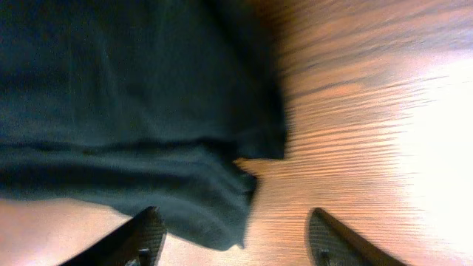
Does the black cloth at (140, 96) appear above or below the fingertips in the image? above
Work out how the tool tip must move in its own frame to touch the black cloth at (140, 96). 4.6 centimetres to the left, 3.8 centimetres up and 4.2 centimetres forward
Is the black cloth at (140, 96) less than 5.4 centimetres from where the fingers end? no
